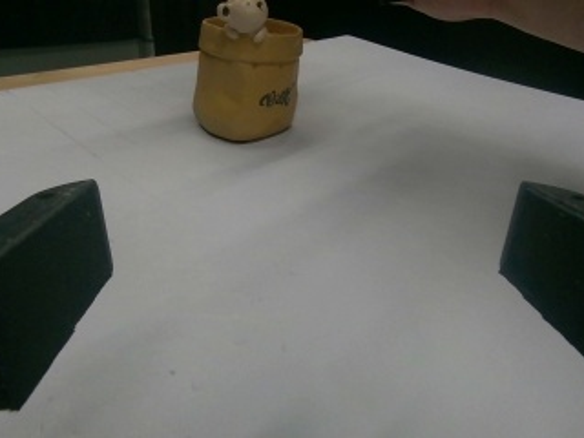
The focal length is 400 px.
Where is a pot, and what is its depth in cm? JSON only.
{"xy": [247, 83], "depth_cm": 28.2}
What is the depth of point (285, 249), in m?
0.211
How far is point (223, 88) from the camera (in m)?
0.286
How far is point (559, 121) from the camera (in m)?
0.441
